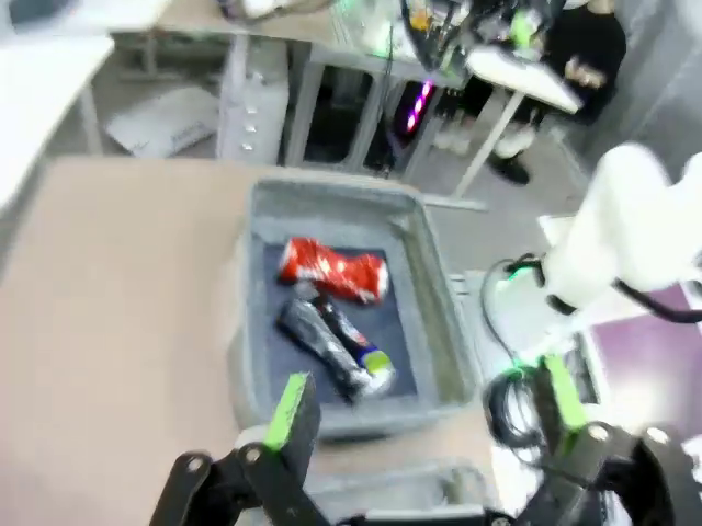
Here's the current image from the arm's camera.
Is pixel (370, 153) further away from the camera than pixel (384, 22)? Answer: Yes.
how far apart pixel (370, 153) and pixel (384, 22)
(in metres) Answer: 0.61
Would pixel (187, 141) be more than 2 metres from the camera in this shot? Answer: No.
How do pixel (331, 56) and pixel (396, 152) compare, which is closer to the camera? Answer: pixel (331, 56)
